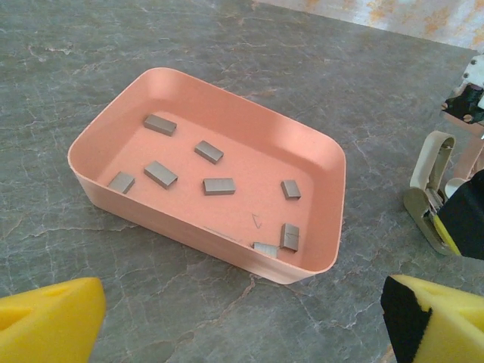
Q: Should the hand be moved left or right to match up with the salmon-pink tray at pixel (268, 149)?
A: right
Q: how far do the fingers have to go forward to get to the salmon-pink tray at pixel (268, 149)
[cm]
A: 19.6 cm
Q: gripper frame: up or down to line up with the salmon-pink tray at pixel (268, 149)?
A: down
